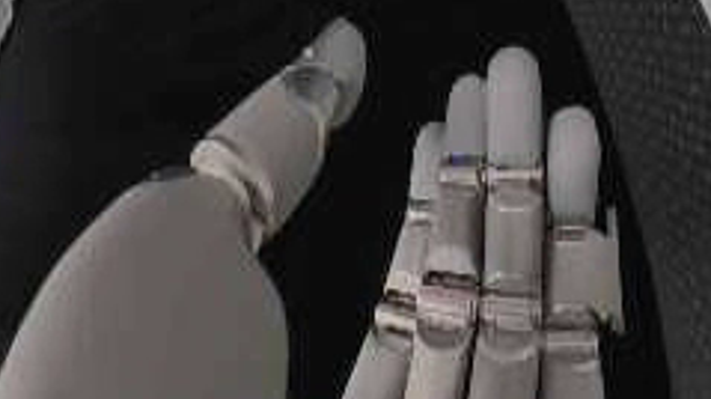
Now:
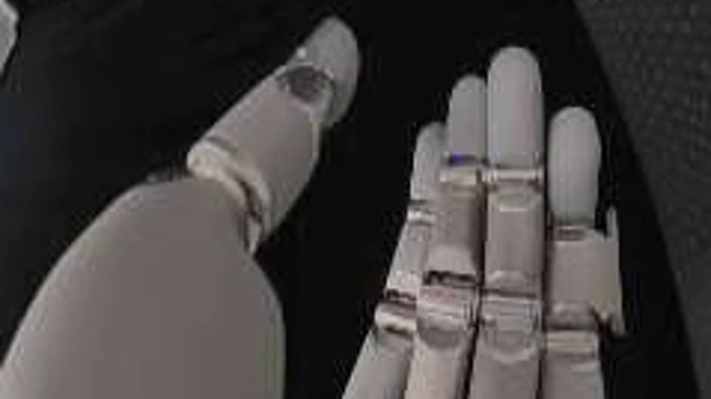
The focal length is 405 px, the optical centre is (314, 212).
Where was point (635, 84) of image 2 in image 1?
[611, 64]
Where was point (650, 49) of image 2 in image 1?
[624, 29]
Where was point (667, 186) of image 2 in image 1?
[640, 164]
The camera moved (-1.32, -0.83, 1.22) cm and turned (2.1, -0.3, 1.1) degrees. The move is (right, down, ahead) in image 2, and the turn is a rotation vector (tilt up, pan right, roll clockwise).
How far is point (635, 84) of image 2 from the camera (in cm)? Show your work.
Match in image 1: (611, 64)
Lens distortion: too large to triangulate
Estimated depth ≈ 22.5 cm
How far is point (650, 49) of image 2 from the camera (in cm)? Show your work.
Match in image 1: (624, 29)
Lens distortion: too large to triangulate
Estimated depth ≈ 19.8 cm
